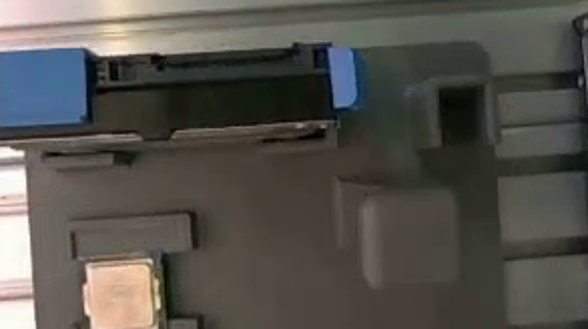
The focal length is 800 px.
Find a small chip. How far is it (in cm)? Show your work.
Location: (123, 287)
Edges: (85, 300), (161, 294)
Span in pixels = sqrt((161 - 85)^2 + (300 - 294)^2) = 76 px
Real span: about 3.4 cm
Depth = focal length * real span / span in pixels = 800 * 3.4 / 76 = 35.8 cm
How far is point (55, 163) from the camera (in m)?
0.34
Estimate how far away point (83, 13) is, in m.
0.38
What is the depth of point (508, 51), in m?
0.38
